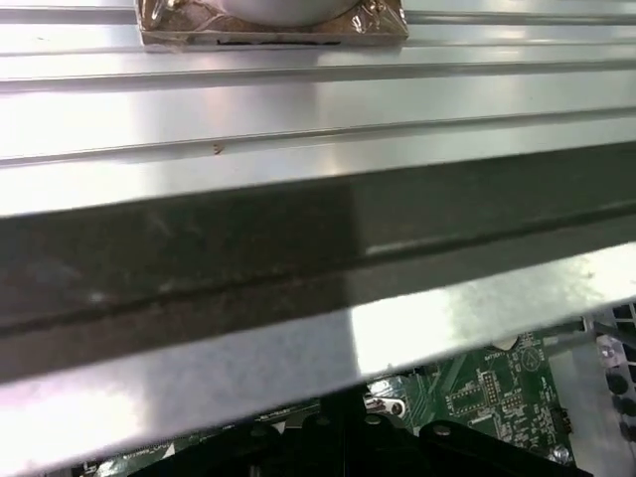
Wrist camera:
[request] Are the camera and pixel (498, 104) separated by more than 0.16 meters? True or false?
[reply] True
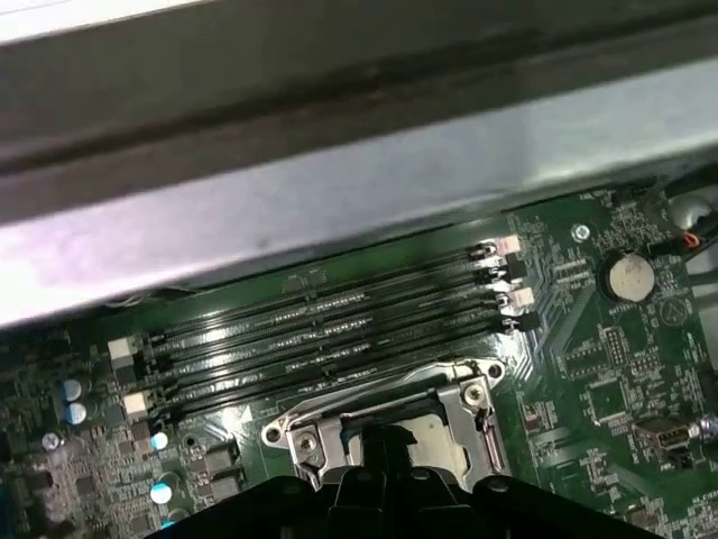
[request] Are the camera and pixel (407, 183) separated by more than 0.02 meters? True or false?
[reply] True
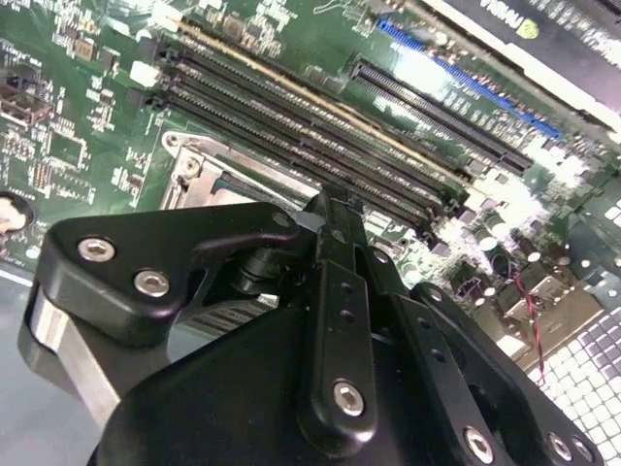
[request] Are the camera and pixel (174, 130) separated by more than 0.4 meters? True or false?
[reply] False
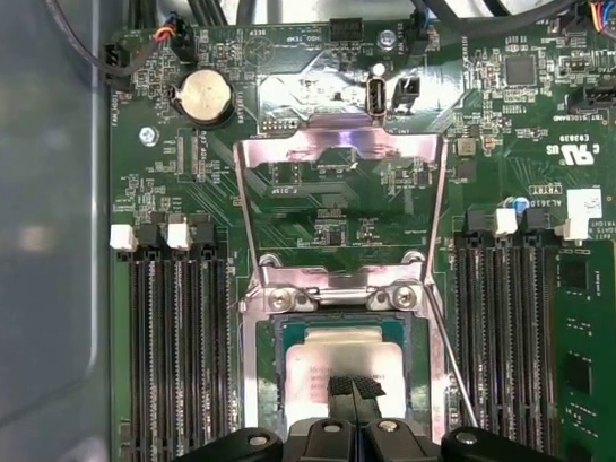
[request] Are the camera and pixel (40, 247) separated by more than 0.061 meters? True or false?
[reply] True
